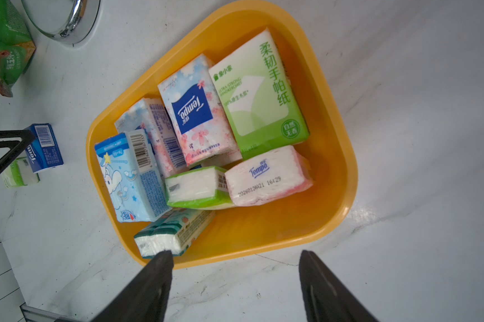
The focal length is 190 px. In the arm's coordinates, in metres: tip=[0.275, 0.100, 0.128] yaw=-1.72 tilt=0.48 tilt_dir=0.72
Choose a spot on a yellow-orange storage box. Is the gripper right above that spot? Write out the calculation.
Yellow-orange storage box: at (264, 233)
Spot straight below the gripper: (276, 188)
Error right in the picture ≈ -0.001 m
Error up in the picture ≈ -0.021 m
Picture right, in the arm's axes = (cos(yaw), sin(yaw)) = (cos(-1.72), sin(-1.72)) = (-0.149, -0.989)
Picture up, in the arm's axes = (-sin(yaw), cos(yaw)) = (0.989, -0.149)
Move = error right × picture right + error up × picture up = -0.001 × (-0.149, -0.989) + (-0.021) × (0.989, -0.149) = (-0.021, 0.004) m
Target = tip + move = (0.275, 0.100) + (-0.021, 0.004) = (0.254, 0.104) m
Distance to move = √((-0.021)² + 0.004²) = 0.021 m
Lined up (within 0.02 m)? 0.021 ≥ 0.02, so no
